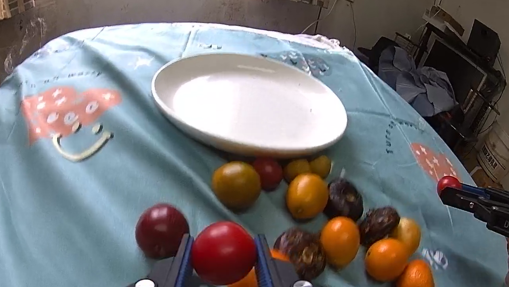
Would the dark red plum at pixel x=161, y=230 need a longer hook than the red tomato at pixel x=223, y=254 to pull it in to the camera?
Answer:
yes
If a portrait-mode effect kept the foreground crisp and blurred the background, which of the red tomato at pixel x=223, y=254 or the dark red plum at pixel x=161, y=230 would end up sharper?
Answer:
the red tomato
